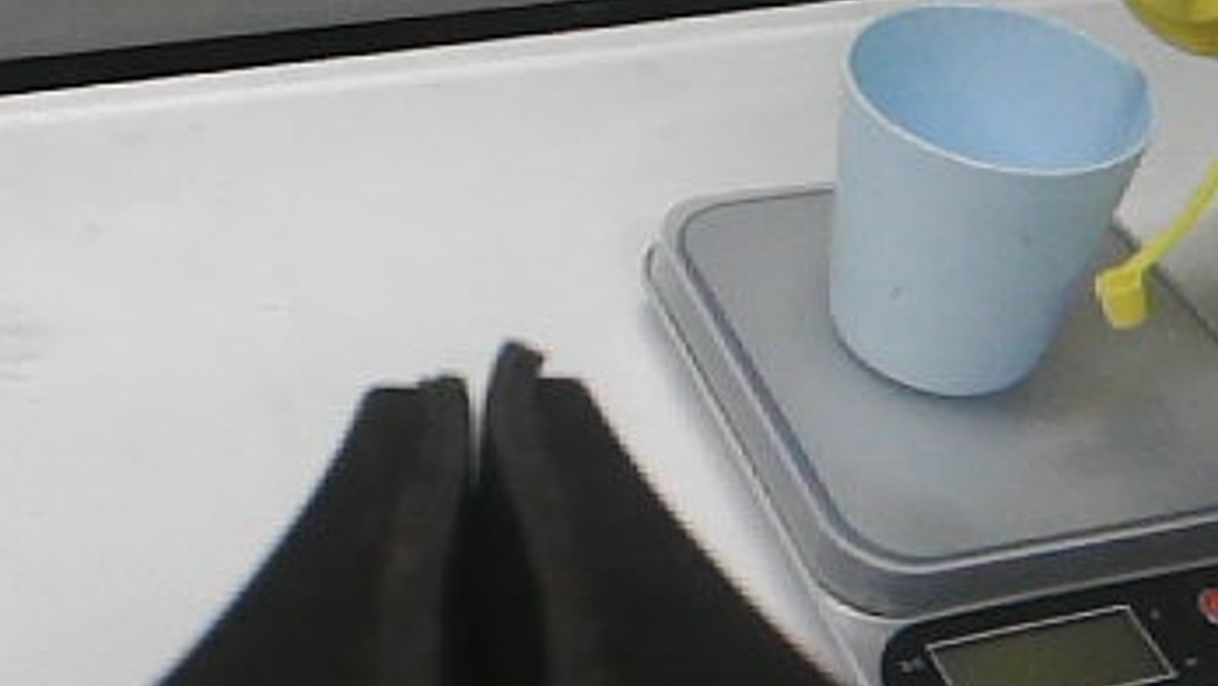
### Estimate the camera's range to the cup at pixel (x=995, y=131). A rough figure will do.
18 in

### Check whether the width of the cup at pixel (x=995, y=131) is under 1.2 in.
No

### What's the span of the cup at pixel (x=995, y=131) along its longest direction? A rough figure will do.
4 in

